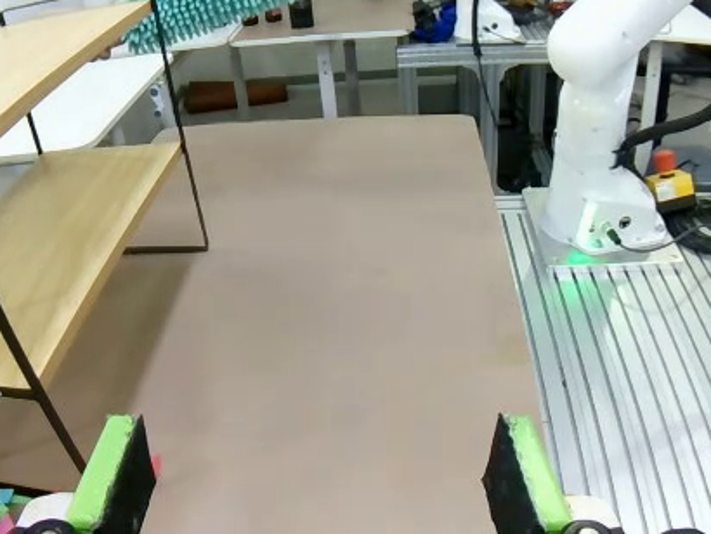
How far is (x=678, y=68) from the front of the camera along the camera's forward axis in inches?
82.82

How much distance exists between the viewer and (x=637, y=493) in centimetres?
63.8

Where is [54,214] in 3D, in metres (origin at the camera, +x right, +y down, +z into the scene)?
(-0.318, -0.055, 0.614)

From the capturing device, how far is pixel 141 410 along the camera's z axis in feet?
1.988

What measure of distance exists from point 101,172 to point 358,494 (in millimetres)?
455

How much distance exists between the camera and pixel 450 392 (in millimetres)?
606

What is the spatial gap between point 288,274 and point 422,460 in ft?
1.032

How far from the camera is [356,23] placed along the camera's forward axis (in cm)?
198.1

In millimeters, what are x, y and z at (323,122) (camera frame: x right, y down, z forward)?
(-57, -264, 1127)

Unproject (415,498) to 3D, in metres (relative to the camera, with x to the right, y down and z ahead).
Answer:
(0.053, 0.197, 0.512)

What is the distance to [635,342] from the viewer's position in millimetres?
828

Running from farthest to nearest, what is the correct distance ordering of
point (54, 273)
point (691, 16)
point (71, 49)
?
point (691, 16) → point (54, 273) → point (71, 49)

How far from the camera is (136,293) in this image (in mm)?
758

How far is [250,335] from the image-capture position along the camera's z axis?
68.8 cm

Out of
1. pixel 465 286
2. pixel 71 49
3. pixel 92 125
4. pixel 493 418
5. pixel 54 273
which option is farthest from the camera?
pixel 92 125

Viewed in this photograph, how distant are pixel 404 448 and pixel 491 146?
183.8 centimetres

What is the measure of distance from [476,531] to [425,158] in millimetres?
641

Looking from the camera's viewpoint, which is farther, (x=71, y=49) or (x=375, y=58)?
(x=375, y=58)

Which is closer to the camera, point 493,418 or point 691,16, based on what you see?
point 493,418

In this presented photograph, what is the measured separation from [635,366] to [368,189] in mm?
458

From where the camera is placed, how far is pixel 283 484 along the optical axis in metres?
0.530

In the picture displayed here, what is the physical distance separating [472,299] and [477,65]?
143.4 centimetres

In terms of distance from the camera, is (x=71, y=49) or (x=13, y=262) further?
(x=13, y=262)
